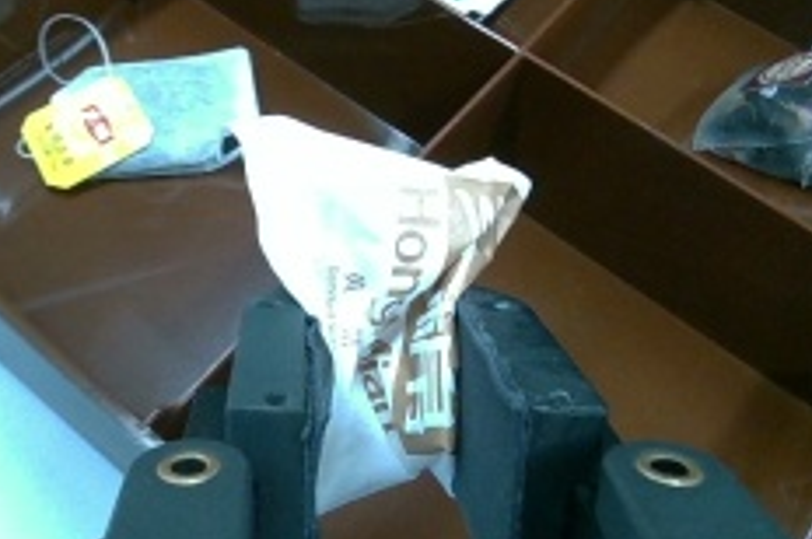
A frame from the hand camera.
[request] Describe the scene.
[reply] Two dark gripper jaws pinch a crumpled white wrapper with brown printing above a brown divided organizer. A tea bag with a string and a yellow tag lies in the compartment at the left, and a dark, shiny packet is partly visible at the right.
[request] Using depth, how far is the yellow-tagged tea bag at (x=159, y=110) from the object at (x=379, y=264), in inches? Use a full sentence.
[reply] Taking depth into account, the yellow-tagged tea bag at (x=159, y=110) and the object at (x=379, y=264) are 5.3in apart.
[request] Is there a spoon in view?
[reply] No, there isn't.
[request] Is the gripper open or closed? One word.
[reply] Closed
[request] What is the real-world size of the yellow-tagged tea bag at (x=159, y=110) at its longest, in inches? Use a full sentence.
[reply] In the real world, the longest dimension of the yellow-tagged tea bag at (x=159, y=110) is about 2.6in.
